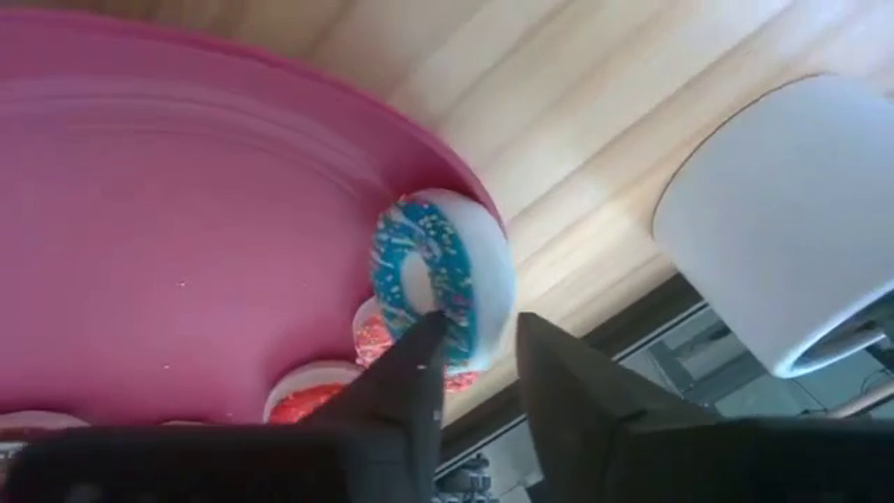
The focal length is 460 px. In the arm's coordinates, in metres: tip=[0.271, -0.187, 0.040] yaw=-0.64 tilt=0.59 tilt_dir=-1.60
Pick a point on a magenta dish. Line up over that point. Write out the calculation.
Magenta dish: at (166, 222)
Spot straight below the gripper: (488, 333)
Offset right in the image ≈ -0.065 m
Offset up in the image ≈ 0.019 m
Image right, in the arm's axes = (cos(yaw), sin(yaw)) = (cos(-0.64), sin(-0.64)) = (0.802, -0.597)
Image up, in the arm's axes = (-sin(yaw), cos(yaw)) = (0.597, 0.802)
Move = offset right × image right + offset up × image up = -0.065 × (0.802, -0.597) + 0.019 × (0.597, 0.802) = (-0.041, 0.054) m
Target = tip + move = (0.271, -0.187) + (-0.041, 0.054) = (0.230, -0.133) m
Length of the move = √((-0.041)² + 0.054²) = 0.068 m
Lined up before the move (within 0.02 m)? 0.068 ≥ 0.02, so no
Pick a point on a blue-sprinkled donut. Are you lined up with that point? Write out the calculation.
Blue-sprinkled donut: at (428, 275)
Spot straight below the gripper: (488, 333)
Offset right in the image ≈ -0.010 m
Offset up in the image ≈ 0.009 m
Image right, in the arm's axes = (cos(yaw), sin(yaw)) = (cos(-0.64), sin(-0.64)) = (0.802, -0.597)
Image up, in the arm's axes = (-sin(yaw), cos(yaw)) = (0.597, 0.802)
Move = offset right × image right + offset up × image up = -0.010 × (0.802, -0.597) + 0.009 × (0.597, 0.802) = (-0.003, 0.013) m
Target = tip + move = (0.271, -0.187) + (-0.003, 0.013) = (0.268, -0.174) m
Length of the move = √((-0.003)² + 0.013²) = 0.013 m
Lined up (within 0.02 m)? 0.013 < 0.02, so yes
